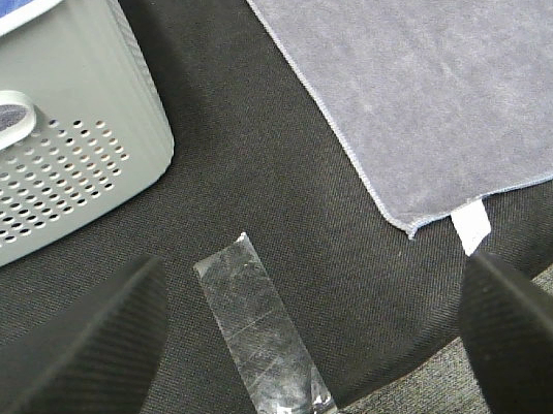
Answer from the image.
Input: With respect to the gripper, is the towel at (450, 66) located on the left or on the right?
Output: right
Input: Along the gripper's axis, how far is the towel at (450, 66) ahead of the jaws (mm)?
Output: 335
